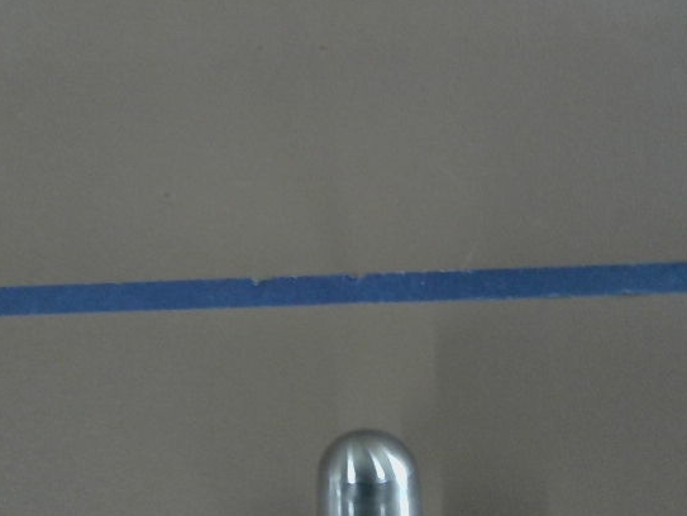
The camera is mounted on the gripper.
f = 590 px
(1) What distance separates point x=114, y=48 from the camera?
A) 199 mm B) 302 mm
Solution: A) 199 mm
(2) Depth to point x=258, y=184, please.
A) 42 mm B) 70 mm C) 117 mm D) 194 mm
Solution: D) 194 mm
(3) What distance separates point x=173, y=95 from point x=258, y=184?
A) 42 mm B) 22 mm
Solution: A) 42 mm
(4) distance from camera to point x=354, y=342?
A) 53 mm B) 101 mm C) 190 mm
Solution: C) 190 mm
